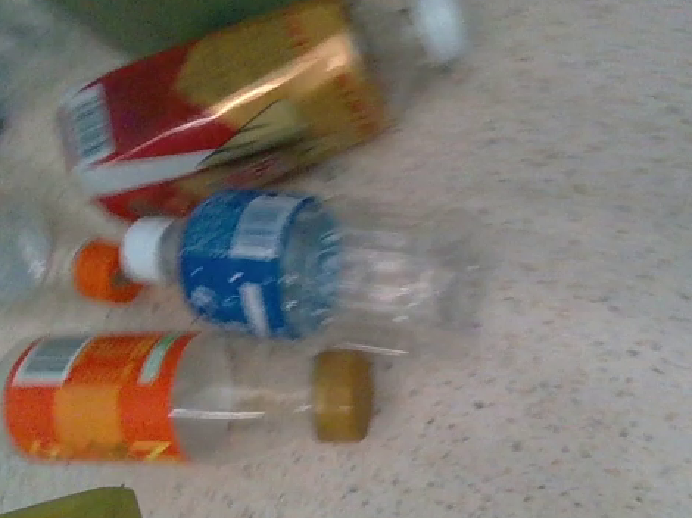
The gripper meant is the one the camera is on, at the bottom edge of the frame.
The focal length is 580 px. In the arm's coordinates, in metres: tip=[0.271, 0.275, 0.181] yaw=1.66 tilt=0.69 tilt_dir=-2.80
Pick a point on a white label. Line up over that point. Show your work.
White label: at (47, 365)
Going straight down, the gripper lands at: (500, 455)
Error right in the image ≈ -0.182 m
Error up in the image ≈ 0.038 m
Image right, in the arm's axes = (cos(yaw), sin(yaw)) = (cos(1.66), sin(1.66)) = (-0.089, 0.996)
Image up, in the arm's axes = (-sin(yaw), cos(yaw)) = (-0.996, -0.089)
Move = error right × image right + error up × image up = -0.182 × (-0.089, 0.996) + 0.038 × (-0.996, -0.089) = (-0.022, -0.185) m
New position = tip + move = (0.271, 0.275) + (-0.022, -0.185) = (0.249, 0.090) m
Distance to move = √((-0.022)² + (-0.185)²) = 0.186 m
Lined up to begin with (within 0.02 m)? 0.186 ≥ 0.02, so no
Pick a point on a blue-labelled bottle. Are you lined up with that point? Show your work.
Blue-labelled bottle: at (265, 265)
Going straight down, the gripper lands at: (500, 455)
Error right in the image ≈ -0.083 m
Error up in the image ≈ 0.075 m
Image right, in the arm's axes = (cos(yaw), sin(yaw)) = (cos(1.66), sin(1.66)) = (-0.089, 0.996)
Image up, in the arm's axes = (-sin(yaw), cos(yaw)) = (-0.996, -0.089)
Move = error right × image right + error up × image up = -0.083 × (-0.089, 0.996) + 0.075 × (-0.996, -0.089) = (-0.067, -0.089) m
New position = tip + move = (0.271, 0.275) + (-0.067, -0.089) = (0.204, 0.186) m
Distance to move = √((-0.067)² + (-0.089)²) = 0.111 m
Lined up (within 0.02 m)? 0.111 ≥ 0.02, so no
